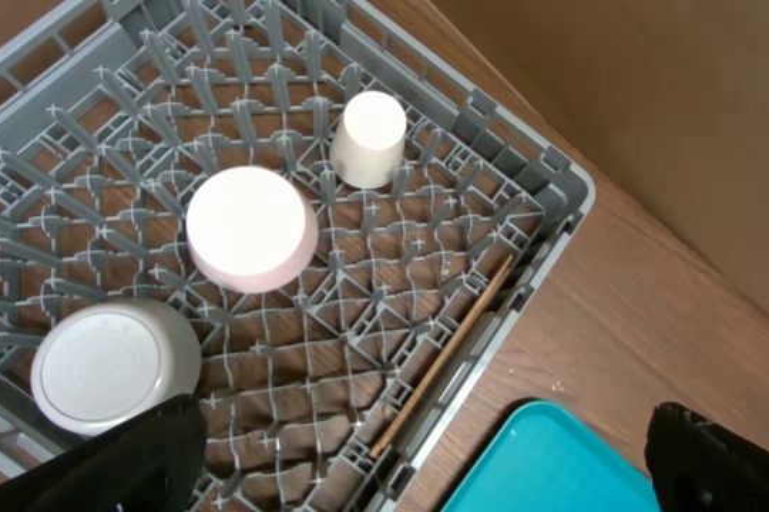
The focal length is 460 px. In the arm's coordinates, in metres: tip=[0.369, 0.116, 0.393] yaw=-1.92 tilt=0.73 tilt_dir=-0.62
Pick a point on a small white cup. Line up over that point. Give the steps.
Small white cup: at (118, 357)
Where the gripper would land: (335, 379)
Offset right in the picture ≈ -0.168 m
Offset up in the picture ≈ 0.015 m
Picture right, in the arm's axes = (cos(yaw), sin(yaw)) = (cos(-1.92), sin(-1.92)) = (-0.342, -0.940)
Picture up, in the arm's axes = (-sin(yaw), cos(yaw)) = (0.940, -0.342)
Move = offset right × picture right + offset up × picture up = -0.168 × (-0.342, -0.940) + 0.015 × (0.940, -0.342) = (0.072, 0.153) m
Target = tip + move = (0.369, 0.116) + (0.072, 0.153) = (0.441, 0.269) m
Length of the move = √(0.072² + 0.153²) = 0.169 m
Lined up before the move (within 0.02 m)? 0.169 ≥ 0.02, so no
